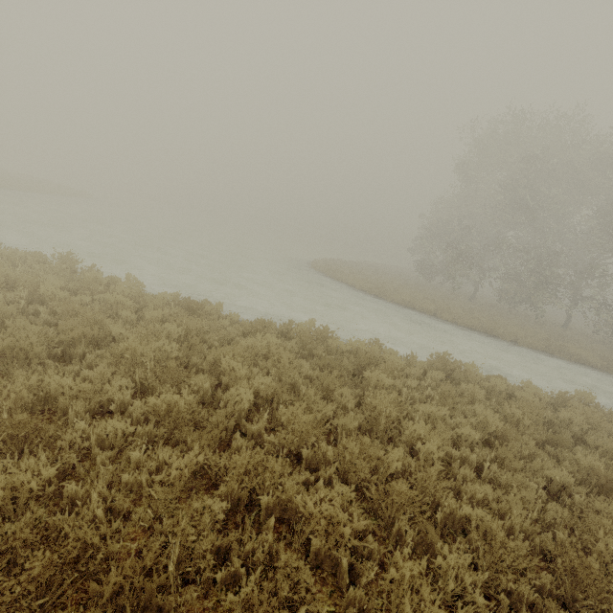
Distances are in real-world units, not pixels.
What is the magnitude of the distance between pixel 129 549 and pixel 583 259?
32.7 meters

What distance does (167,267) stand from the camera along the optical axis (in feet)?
50.1

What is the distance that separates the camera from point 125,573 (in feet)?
7.39

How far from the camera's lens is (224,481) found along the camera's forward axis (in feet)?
12.2

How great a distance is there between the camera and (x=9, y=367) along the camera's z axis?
15.5 feet

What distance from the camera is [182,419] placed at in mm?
4387

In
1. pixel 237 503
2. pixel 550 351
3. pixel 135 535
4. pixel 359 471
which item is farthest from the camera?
pixel 550 351

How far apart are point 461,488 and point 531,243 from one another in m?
27.5

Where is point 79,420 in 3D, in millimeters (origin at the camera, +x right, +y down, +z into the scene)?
(-2896, 1463, 3918)

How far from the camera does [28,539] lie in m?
2.44

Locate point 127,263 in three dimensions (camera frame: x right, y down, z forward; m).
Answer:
(-8.21, -1.96, 14.09)

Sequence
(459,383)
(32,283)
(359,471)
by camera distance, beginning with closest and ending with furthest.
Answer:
(359,471), (32,283), (459,383)

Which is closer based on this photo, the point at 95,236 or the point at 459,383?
the point at 459,383

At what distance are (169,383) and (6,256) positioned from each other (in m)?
7.63

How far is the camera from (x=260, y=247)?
1324 inches

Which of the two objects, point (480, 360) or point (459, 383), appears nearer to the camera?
point (459, 383)

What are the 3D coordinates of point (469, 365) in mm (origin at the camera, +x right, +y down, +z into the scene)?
(4883, 1761, 9164)

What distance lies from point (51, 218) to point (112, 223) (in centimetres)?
448

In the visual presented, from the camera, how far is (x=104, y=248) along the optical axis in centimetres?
1591

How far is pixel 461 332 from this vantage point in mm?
16703

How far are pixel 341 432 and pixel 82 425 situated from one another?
3752 millimetres

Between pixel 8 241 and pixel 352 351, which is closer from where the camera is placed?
pixel 352 351
